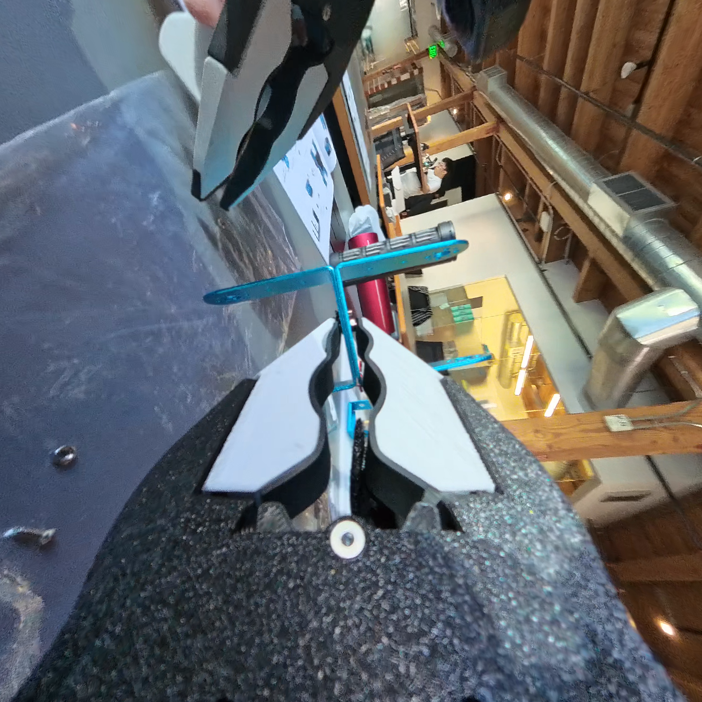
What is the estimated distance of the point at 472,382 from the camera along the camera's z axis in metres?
4.582

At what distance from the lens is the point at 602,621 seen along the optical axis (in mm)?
45

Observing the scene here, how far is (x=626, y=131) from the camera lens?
336.0cm

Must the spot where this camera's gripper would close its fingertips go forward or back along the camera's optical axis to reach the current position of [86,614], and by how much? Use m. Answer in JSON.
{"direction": "back", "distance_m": 0.106}

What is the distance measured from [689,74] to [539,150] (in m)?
1.648

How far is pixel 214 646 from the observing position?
0.040 metres

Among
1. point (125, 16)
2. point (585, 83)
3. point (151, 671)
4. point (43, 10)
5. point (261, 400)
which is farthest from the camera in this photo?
point (585, 83)

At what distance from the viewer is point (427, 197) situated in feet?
13.254

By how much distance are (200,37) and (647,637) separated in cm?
783.0

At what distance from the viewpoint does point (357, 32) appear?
17.2 centimetres

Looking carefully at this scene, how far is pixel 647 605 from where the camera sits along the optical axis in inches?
175.27

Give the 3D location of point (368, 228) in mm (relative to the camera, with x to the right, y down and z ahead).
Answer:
(35, -255, 614)

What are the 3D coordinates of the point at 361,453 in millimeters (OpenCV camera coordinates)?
(10, 93, 266)

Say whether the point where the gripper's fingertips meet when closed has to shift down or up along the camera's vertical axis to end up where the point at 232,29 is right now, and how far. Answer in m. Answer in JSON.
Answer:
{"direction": "up", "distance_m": 0.119}

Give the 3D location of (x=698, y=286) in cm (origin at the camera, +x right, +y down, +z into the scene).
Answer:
(255.2, -47.4, 216.2)

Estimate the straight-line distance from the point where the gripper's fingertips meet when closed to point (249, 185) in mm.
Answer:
114

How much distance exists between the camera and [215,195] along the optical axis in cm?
20.1

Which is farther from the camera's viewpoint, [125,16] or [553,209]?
[553,209]

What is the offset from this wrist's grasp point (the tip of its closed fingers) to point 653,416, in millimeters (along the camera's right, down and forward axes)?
(2208, 497, 1999)

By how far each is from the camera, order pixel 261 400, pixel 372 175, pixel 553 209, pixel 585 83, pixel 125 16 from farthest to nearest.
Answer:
pixel 553 209 > pixel 585 83 > pixel 372 175 > pixel 125 16 > pixel 261 400

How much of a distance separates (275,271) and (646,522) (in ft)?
20.775

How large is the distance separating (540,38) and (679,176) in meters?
3.241

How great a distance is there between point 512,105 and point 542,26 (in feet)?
2.918

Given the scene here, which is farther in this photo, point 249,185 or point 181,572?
point 249,185

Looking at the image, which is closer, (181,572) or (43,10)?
(181,572)

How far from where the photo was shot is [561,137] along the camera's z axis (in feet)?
12.551
